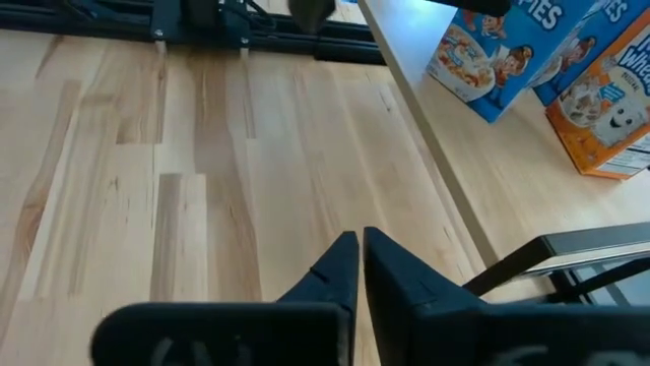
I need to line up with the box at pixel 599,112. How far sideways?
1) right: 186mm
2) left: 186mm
1
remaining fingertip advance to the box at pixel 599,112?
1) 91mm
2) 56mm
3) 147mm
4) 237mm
3
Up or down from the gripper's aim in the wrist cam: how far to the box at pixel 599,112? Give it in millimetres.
up: 19mm
